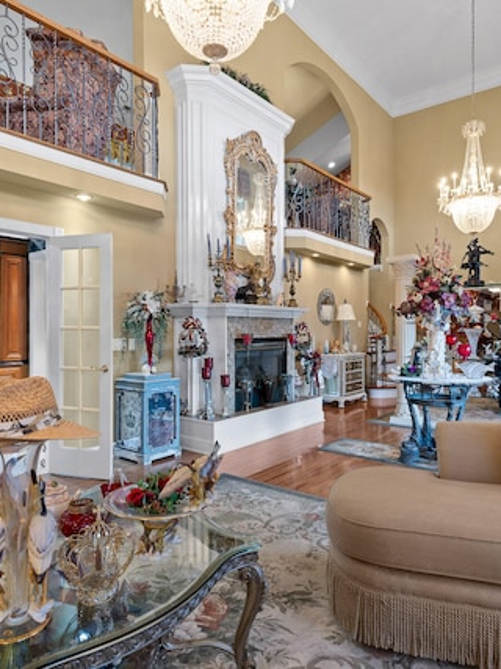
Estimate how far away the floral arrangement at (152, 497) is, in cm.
176.5
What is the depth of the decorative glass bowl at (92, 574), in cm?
151.8
